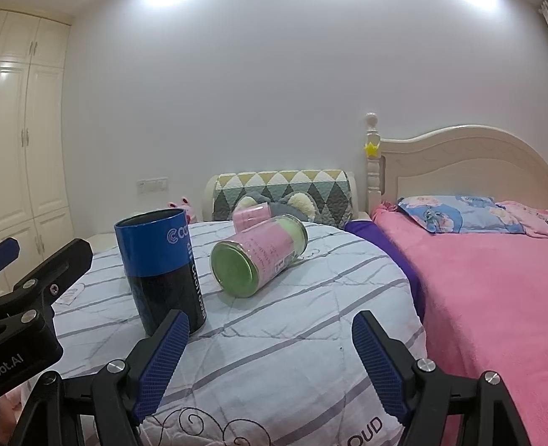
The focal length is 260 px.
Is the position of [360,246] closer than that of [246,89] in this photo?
Yes

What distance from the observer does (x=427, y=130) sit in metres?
1.17

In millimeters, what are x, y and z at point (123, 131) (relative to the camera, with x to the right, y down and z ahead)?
(-963, -616, 1406)

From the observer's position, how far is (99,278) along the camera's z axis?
1.056ft

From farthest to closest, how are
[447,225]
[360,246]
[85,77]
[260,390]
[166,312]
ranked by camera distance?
[85,77] → [447,225] → [360,246] → [166,312] → [260,390]

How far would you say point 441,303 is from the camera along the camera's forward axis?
19.16 inches

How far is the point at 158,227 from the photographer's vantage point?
0.588ft

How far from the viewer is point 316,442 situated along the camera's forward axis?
117mm

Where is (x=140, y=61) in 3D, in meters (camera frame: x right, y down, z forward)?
(-0.838, -1.060, 1.260)

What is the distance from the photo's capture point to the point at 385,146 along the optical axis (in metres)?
1.19

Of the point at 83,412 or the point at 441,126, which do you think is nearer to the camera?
the point at 83,412

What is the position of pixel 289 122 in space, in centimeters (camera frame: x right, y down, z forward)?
(8.3, -52.4, 127.5)

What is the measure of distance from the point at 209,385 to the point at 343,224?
104.9cm

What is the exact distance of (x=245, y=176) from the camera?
4.259ft

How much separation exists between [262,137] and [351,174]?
1.625ft

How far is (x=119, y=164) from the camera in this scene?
147.5 cm

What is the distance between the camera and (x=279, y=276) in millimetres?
315

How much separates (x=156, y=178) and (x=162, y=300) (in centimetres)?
146.8

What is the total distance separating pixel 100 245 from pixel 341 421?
5.527ft

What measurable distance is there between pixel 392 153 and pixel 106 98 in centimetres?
182.0

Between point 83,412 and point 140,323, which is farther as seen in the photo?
point 140,323

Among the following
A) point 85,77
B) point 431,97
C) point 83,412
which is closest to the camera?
point 83,412

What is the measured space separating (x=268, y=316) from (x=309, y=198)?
938 mm
